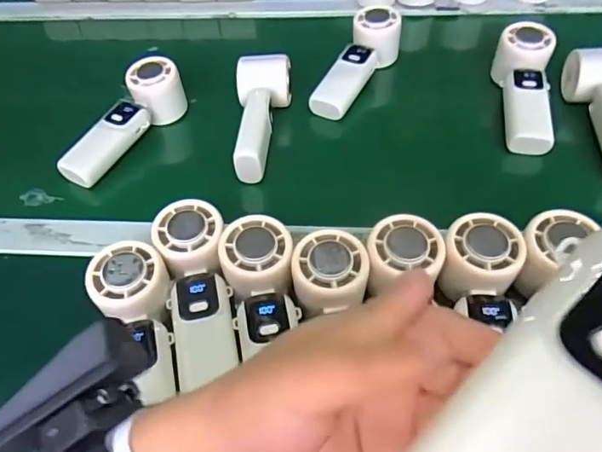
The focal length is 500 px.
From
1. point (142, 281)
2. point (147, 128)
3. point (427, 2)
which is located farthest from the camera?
point (427, 2)

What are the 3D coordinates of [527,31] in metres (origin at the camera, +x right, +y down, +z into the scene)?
(0.255, -0.218, 0.573)

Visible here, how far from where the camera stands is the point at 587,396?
0.414 ft

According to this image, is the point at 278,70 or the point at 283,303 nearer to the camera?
the point at 283,303

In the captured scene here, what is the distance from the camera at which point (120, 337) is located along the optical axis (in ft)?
0.732

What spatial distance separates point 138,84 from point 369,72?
0.258m

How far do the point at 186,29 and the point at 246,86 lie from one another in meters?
0.299

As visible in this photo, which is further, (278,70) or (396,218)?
(278,70)

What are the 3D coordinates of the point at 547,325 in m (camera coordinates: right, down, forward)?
(0.064, 0.026, 0.133)

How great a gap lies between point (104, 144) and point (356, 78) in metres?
0.280

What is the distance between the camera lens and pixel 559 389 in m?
0.129

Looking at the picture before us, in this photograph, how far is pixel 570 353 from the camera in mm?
129

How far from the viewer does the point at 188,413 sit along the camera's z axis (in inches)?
7.68

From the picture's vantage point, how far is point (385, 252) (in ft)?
1.201

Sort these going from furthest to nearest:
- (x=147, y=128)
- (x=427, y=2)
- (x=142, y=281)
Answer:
(x=427, y=2), (x=147, y=128), (x=142, y=281)

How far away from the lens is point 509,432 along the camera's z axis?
0.441 ft

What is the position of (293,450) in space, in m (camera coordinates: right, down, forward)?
(-0.003, 0.077, 0.171)

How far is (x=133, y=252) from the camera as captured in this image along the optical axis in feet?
1.214

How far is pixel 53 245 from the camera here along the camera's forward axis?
1.486 feet

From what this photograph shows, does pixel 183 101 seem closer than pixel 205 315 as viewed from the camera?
No

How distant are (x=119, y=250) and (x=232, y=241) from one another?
0.085m

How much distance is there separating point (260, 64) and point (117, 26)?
34.9 centimetres

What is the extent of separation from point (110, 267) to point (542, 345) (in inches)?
11.83
